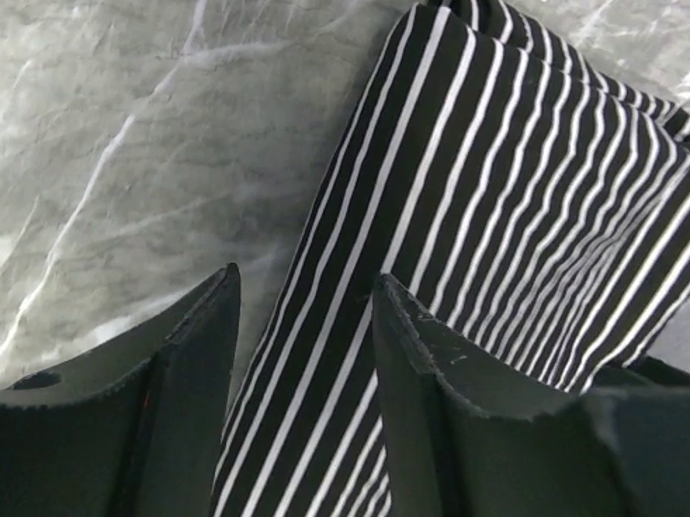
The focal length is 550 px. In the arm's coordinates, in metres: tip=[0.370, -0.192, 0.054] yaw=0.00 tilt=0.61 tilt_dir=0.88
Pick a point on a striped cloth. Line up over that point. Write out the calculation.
Striped cloth: at (548, 203)
Going straight down, the gripper lands at: (261, 224)
Gap right in the image: about 0.102 m
Gap up in the image: about 0.000 m
Image right, in the arm's axes = (cos(yaw), sin(yaw)) = (cos(0.00), sin(0.00)) = (1.000, 0.000)
Image up, in the arm's axes = (-sin(yaw), cos(yaw)) = (0.000, 1.000)
Move = gap right * image right + gap up * image up = 0.102 * (1.000, 0.000) + 0.000 * (0.000, 1.000) = (0.102, 0.000) m
Target = tip + move = (0.370, -0.192) + (0.102, 0.000) = (0.472, -0.192) m
Distance to move = sqrt(0.102^2 + 0.000^2) = 0.102 m
Lined up before the move (within 0.02 m)? 0.102 >= 0.02, so no
